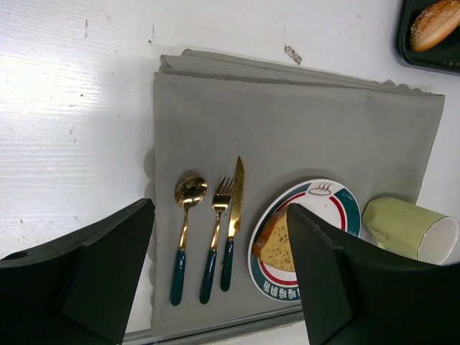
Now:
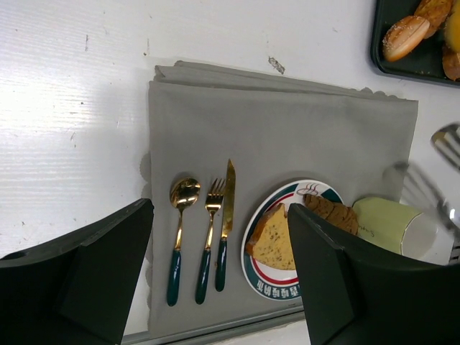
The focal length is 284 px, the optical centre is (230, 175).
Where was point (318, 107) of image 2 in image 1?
[335, 101]
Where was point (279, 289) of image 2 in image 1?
[286, 290]
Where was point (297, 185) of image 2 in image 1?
[309, 184]
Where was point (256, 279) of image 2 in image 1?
[263, 280]
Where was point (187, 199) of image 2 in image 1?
[192, 199]
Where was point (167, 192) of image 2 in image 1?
[172, 191]
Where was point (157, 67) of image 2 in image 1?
[162, 56]
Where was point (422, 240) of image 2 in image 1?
[440, 246]
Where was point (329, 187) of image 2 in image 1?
[343, 187]
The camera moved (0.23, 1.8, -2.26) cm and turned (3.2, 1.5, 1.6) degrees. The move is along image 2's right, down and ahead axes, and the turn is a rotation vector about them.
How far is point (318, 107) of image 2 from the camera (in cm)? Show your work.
In image 1: (335, 101)
Lens distortion: small
Corrected for the turn = (335, 101) rotated by (-3.2, -1.5, -1.6) degrees = (323, 116)
Parallax in y = 116 − 107 = 9 px, too small to triangulate
Estimated depth ≈ 41.9 cm
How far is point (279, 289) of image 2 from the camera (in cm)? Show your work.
In image 1: (286, 290)
Lens distortion: small
Corrected for the turn = (286, 290) rotated by (-3.2, -1.5, -1.6) degrees = (283, 307)
Parallax in y = 307 − 289 = 18 px
Pixels from centre = 307 − 175 = 132 px
Depth = (focal length × move down − pixels from centre × move ahead) ÷ parallax = (284 × 1.8 − 132 × (-2.26)) ÷ 18 = (511.2 − (-298.32)) ÷ 18 = 809.52 ÷ 18 = 45.0 cm
